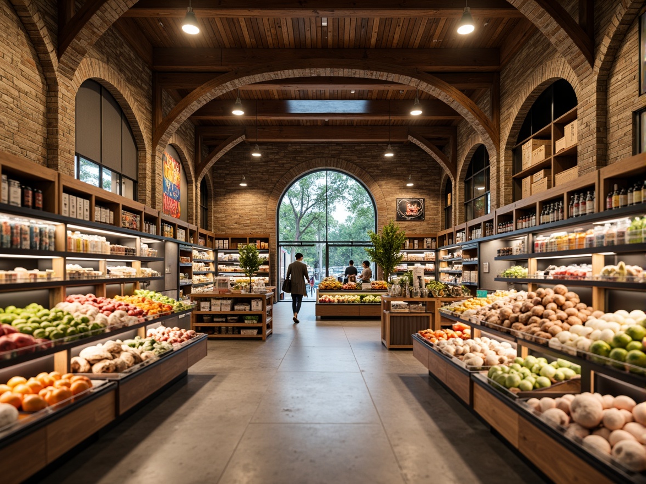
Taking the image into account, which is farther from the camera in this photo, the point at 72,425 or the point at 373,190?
the point at 373,190

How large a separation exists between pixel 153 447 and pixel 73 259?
142 inches

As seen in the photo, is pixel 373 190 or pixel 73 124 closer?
pixel 73 124

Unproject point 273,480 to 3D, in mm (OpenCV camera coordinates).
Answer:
(-323, 1559, 2736)

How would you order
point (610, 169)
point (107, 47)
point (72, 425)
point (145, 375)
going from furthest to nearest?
point (107, 47)
point (610, 169)
point (145, 375)
point (72, 425)

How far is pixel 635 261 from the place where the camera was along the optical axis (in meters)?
4.53

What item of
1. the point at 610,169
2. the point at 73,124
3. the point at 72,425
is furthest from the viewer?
the point at 73,124

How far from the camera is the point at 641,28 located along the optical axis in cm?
500

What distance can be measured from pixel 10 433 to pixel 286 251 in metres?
14.3

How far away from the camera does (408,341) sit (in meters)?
7.29

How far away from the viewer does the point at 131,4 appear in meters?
6.09

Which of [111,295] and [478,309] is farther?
[111,295]

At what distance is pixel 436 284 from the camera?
8017mm

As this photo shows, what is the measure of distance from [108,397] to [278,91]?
936 cm

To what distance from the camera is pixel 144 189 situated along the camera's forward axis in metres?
9.20

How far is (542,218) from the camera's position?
7022 millimetres

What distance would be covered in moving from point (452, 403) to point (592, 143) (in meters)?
4.11

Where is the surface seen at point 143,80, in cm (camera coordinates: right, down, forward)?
(-383, -346, 897)

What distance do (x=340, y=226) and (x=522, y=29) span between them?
9.71 meters

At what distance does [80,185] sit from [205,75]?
469 cm

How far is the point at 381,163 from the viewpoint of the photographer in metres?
15.6

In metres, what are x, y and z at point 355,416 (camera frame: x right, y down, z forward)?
(0.30, 1.63, 3.93)

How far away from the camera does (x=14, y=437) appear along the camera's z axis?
2.31 m
